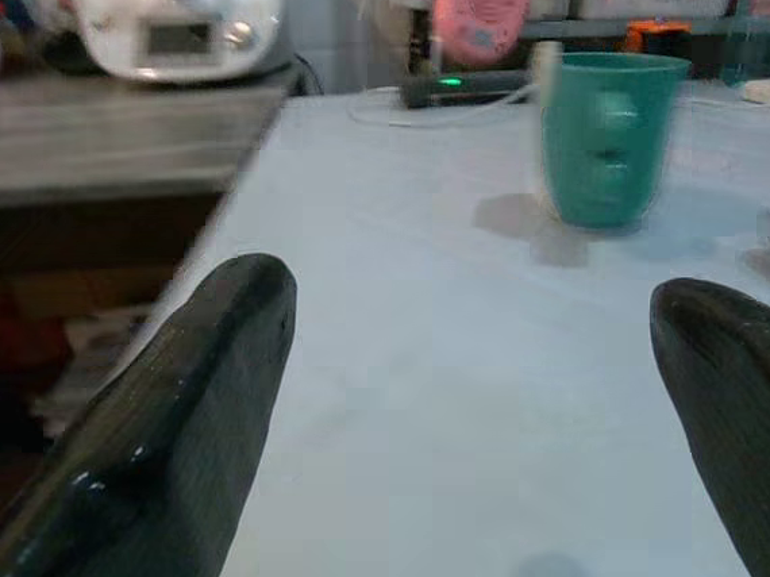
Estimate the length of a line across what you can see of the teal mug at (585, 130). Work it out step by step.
True size: about 7.0 cm
Edge pixels: (540, 118), (664, 152)
Apparent size = sqrt((664 - 540)^2 + (152 - 118)^2) = 129 px
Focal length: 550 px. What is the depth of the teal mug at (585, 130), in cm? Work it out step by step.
Distance = focal length * true size / apparent size = 550 * 7.0 / 129 = 29.8 cm
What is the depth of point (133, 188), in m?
0.458
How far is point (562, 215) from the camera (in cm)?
33.0
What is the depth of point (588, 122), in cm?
28.9
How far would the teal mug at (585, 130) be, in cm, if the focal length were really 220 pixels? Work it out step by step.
Distance = focal length * true size / apparent size = 220 * 7.0 / 129 = 11.9 cm
